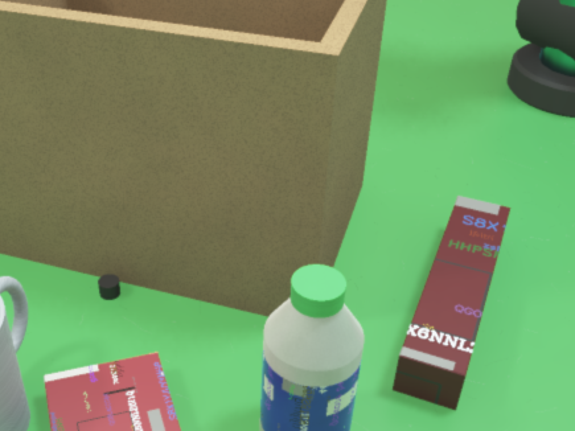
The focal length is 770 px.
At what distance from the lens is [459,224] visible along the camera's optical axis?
636mm

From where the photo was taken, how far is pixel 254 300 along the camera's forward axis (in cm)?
58.2

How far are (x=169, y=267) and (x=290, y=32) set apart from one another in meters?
0.226

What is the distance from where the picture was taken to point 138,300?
1.950ft

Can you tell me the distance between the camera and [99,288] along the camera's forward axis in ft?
1.933

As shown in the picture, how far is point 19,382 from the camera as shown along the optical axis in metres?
0.469

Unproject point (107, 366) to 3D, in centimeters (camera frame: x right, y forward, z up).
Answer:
(-12.2, 51.0, -10.3)

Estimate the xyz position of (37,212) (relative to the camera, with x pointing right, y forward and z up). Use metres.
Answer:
(-0.198, 0.591, 0.003)

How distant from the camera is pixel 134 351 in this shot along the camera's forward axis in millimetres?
551

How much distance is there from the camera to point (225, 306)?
1.949ft

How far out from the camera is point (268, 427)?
47.4 cm
